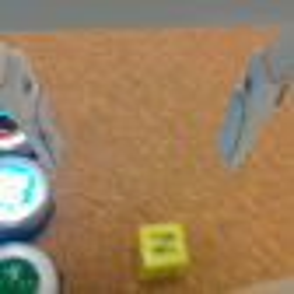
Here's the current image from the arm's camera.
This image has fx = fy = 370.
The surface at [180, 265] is 0.03 m above the work surface.
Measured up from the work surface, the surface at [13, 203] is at 0.04 m.
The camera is 0.31 m above the work surface.
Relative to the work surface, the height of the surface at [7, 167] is 0.05 m.
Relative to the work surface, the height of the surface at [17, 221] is 0.04 m.
